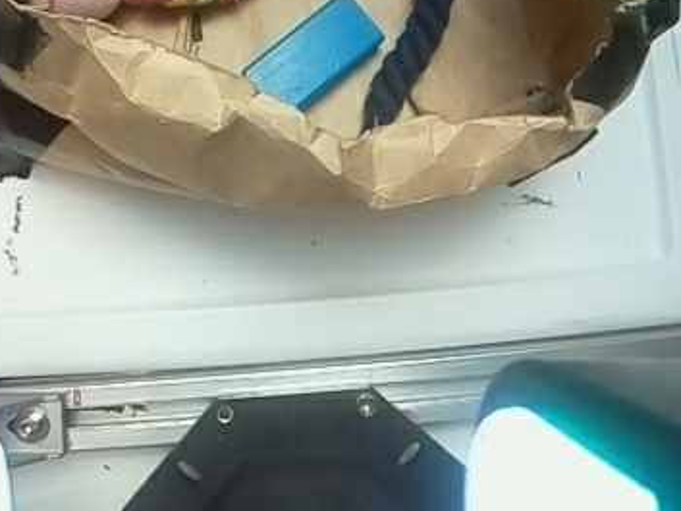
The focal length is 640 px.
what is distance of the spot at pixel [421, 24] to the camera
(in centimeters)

The spot at pixel [421, 24] appears at a camera distance of 28.3 centimetres.

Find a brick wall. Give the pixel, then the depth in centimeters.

I can't tell, because I don't see any brick wall.

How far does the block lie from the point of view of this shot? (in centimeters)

The photo places the block at a depth of 28.3 centimetres.

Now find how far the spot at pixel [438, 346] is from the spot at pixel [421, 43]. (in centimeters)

The segment joining the spot at pixel [421, 43] and the spot at pixel [438, 346] has a length of 13.3 centimetres.

